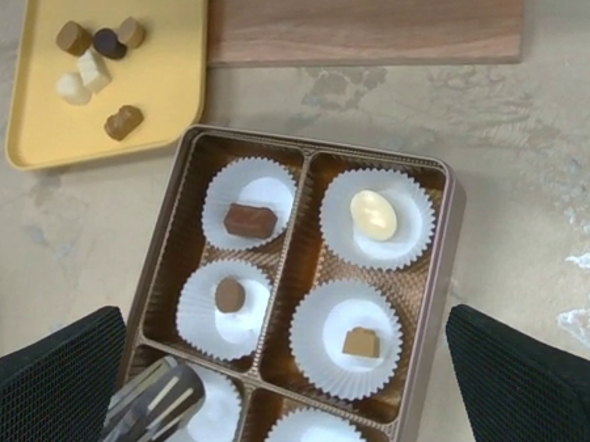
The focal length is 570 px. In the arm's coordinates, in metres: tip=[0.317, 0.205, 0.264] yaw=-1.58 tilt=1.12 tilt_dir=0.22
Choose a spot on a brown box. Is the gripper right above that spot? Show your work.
Brown box: at (298, 262)
Where the gripper would land: (453, 347)
Error right in the image ≈ -0.093 m
Error up in the image ≈ 0.056 m
Image right, in the arm's axes = (cos(yaw), sin(yaw)) = (cos(-1.58), sin(-1.58)) = (-0.009, -1.000)
Image up, in the arm's axes = (-sin(yaw), cos(yaw)) = (1.000, -0.009)
Move = error right × image right + error up × image up = -0.093 × (-0.009, -1.000) + 0.056 × (1.000, -0.009) = (0.057, 0.092) m
Target = tip + move = (0.317, 0.205) + (0.057, 0.092) = (0.374, 0.297) m
Distance to move = √(0.057² + 0.092²) = 0.108 m
Lined up (within 0.02 m)? 0.108 ≥ 0.02, so no
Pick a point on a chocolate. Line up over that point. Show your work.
Chocolate: at (248, 221)
Where the gripper would land: (453, 347)
Error right in the image ≈ -0.135 m
Error up in the image ≈ 0.093 m
Image right, in the arm's axes = (cos(yaw), sin(yaw)) = (cos(-1.58), sin(-1.58)) = (-0.009, -1.000)
Image up, in the arm's axes = (-sin(yaw), cos(yaw)) = (1.000, -0.009)
Move = error right × image right + error up × image up = -0.135 × (-0.009, -1.000) + 0.093 × (1.000, -0.009) = (0.094, 0.134) m
Target = tip + move = (0.317, 0.205) + (0.094, 0.134) = (0.411, 0.339) m
Distance to move = √(0.094² + 0.134²) = 0.164 m
Lined up before moving (within 0.02 m)? 0.164 ≥ 0.02, so no
